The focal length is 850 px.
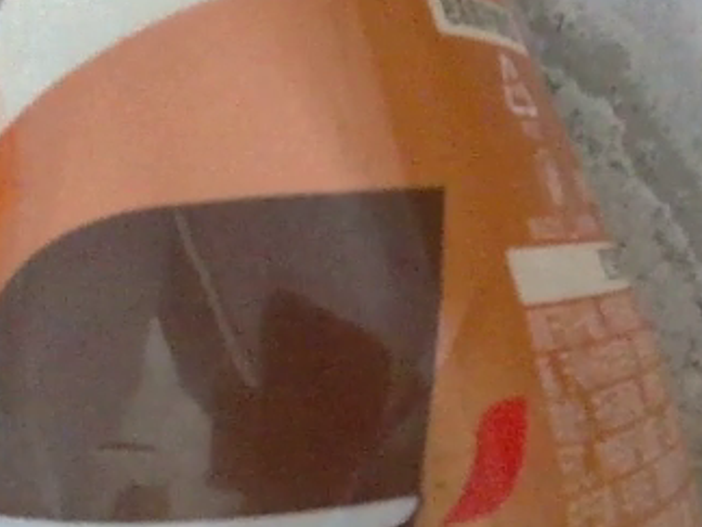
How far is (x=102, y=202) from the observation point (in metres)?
0.050

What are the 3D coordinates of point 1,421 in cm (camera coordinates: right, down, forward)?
(-2.1, 1.0, 5.0)

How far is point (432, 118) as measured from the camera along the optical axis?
0.172 ft

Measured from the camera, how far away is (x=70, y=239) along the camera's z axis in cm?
5.1

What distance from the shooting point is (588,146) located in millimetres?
86

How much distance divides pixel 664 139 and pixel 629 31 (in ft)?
0.036

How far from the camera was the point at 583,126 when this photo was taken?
8.5 cm

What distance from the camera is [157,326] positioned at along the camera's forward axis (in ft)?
0.157

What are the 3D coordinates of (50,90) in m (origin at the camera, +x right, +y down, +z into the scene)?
(-0.019, -0.011, 0.054)

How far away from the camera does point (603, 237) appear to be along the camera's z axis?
0.198ft

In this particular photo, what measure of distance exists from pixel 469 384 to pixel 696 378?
4.7 cm

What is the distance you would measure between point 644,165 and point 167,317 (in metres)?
0.055

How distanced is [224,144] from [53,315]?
0.56 inches

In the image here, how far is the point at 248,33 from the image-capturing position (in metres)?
0.051

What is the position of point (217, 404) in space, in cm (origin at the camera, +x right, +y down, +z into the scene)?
(-0.7, 0.8, 4.7)

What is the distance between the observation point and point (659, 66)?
0.082 m
